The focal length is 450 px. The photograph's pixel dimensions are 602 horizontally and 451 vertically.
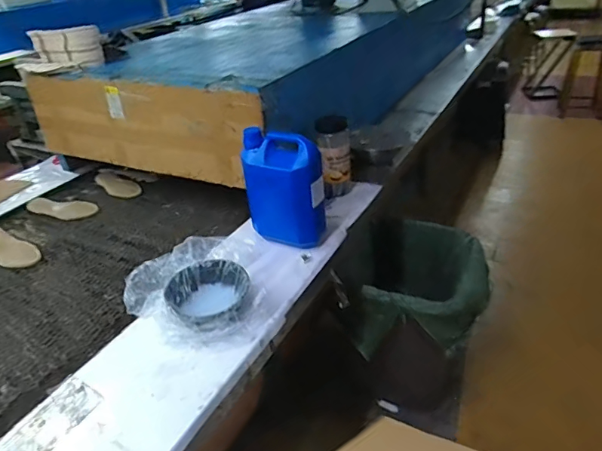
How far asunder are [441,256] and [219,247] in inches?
35.01

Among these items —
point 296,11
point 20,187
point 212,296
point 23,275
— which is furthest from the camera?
point 296,11

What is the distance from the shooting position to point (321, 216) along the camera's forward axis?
106.6cm

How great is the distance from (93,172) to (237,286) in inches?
38.20

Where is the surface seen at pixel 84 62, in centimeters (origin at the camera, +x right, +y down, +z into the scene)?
(-72.4, -54.7, 150.3)

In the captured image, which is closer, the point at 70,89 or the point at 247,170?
the point at 247,170

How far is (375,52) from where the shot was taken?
6.597 feet

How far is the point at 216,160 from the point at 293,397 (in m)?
0.741

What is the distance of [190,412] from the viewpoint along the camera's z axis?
28.92 inches

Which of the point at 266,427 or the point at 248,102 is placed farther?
the point at 266,427

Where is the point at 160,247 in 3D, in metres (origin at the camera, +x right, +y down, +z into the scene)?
(-0.381, 0.060, 1.214)

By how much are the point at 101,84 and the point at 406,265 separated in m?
1.186

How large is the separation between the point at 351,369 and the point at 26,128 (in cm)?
176.8

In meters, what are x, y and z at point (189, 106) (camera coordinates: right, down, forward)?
(-0.292, -0.312, 1.179)

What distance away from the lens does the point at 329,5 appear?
6.773ft

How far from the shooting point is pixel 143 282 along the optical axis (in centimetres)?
96.7

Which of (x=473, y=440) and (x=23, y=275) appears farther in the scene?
(x=473, y=440)

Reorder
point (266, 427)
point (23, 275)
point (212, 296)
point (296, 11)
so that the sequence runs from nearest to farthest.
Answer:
point (212, 296) < point (23, 275) < point (266, 427) < point (296, 11)

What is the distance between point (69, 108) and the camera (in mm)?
1400

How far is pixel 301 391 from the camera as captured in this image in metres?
1.380

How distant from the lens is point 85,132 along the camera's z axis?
1.438m

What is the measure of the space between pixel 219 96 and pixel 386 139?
71.5 cm

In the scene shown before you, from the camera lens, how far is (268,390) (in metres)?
1.334
